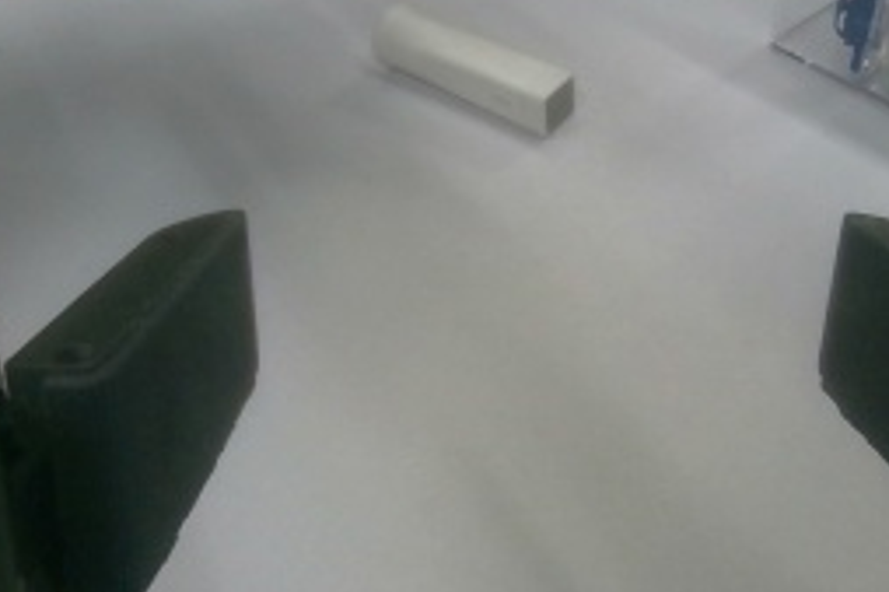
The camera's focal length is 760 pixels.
The white stick is roughly 1.0 inches across.
